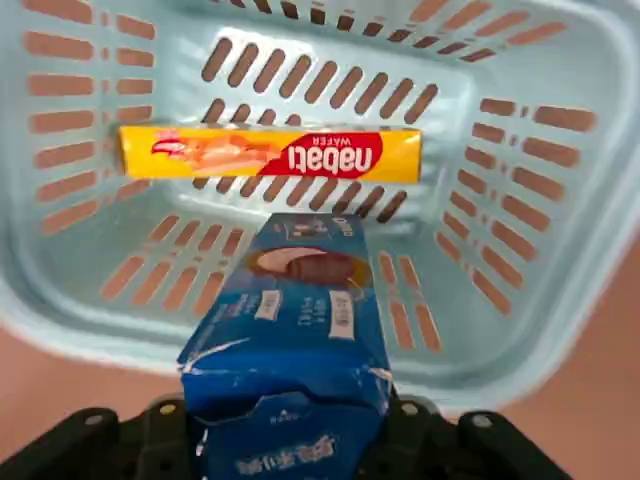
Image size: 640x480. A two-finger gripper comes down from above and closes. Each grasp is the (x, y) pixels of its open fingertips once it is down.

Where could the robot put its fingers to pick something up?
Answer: [[273, 106], [275, 181]]

